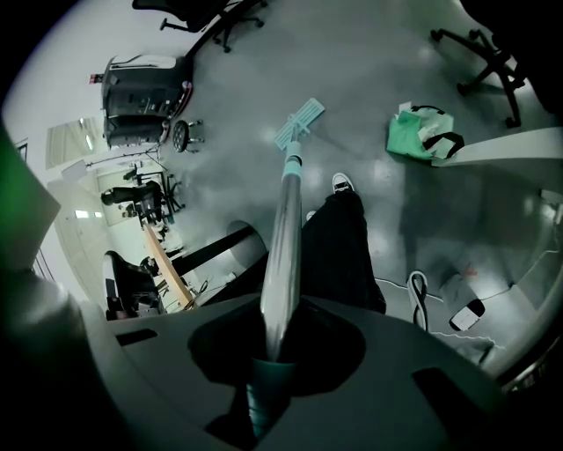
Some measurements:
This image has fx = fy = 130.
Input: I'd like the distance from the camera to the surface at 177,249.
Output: About 126.7 inches
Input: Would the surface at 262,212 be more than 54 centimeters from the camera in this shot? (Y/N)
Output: Y
